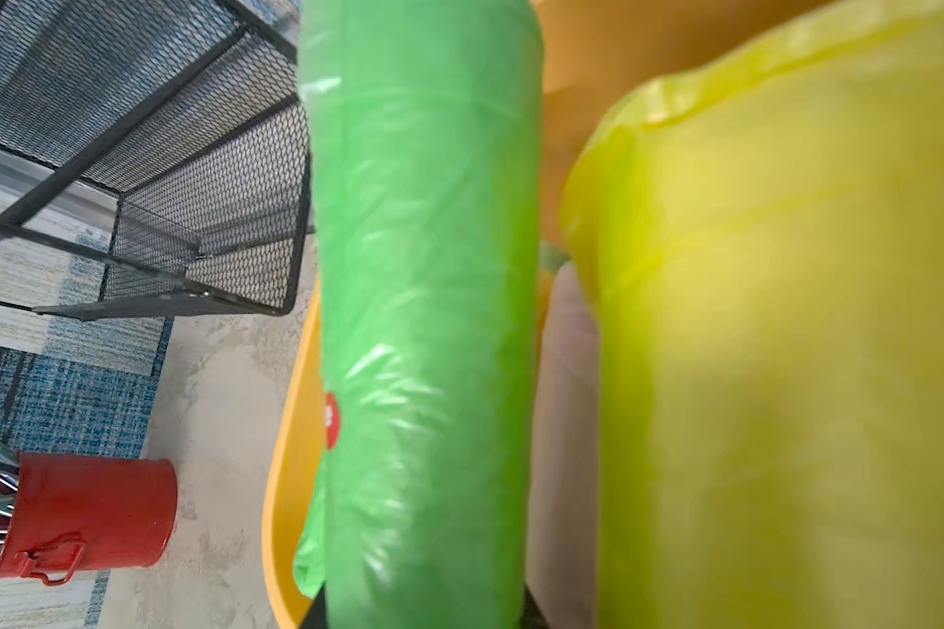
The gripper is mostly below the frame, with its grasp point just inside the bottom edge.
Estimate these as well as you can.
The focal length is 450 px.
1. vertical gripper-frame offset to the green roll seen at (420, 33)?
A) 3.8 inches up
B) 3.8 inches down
A
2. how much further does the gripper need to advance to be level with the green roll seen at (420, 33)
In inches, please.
0.8 inches
